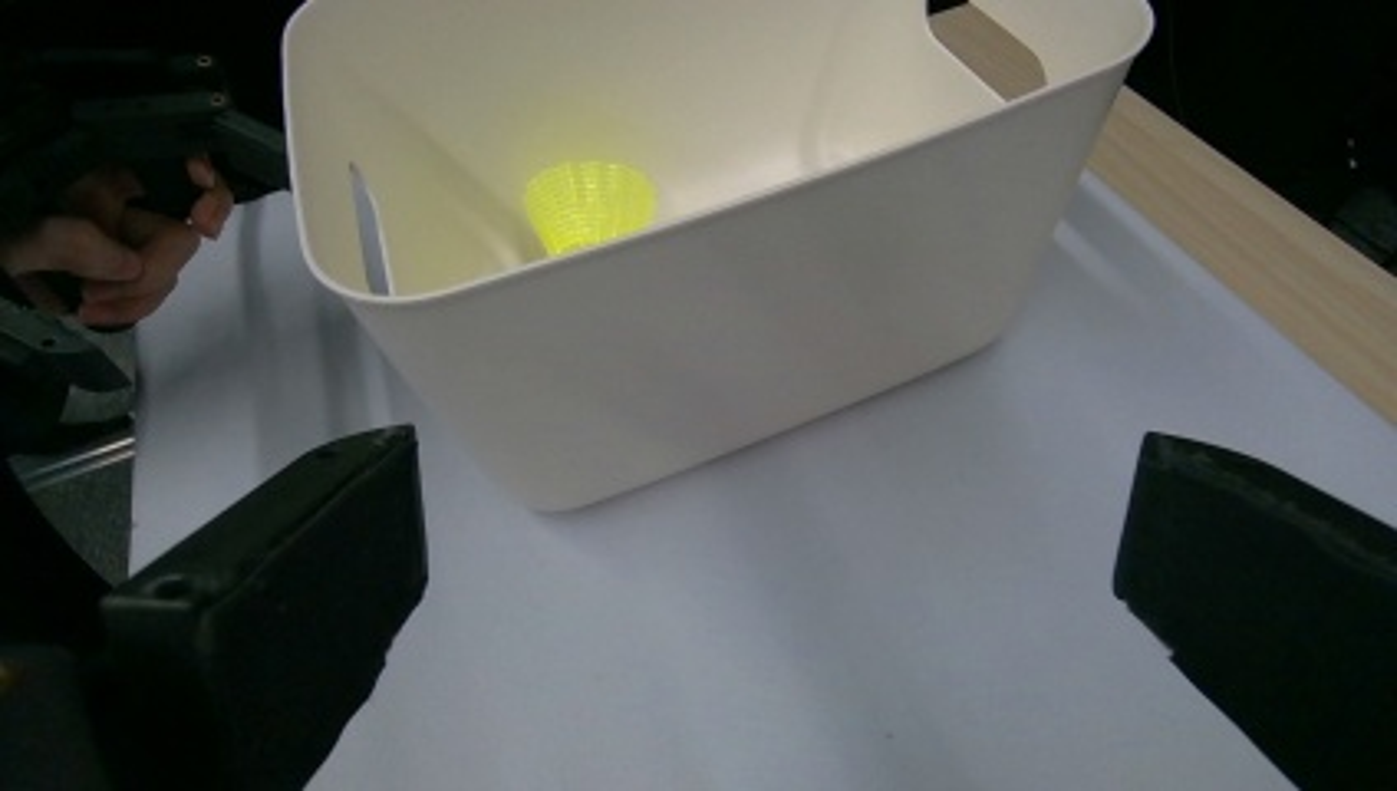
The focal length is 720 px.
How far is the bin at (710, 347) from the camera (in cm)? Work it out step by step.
Actual span: about 24.5 cm
Edges: (304, 255), (1039, 255)
Span in the image = 1039 - 304 = 735 px
Depth = focal length * actual span / span in the image = 720 * 24.5 / 735 = 24.0 cm
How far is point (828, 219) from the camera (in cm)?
20.1
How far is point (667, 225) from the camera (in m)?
0.180
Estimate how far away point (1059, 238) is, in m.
0.364
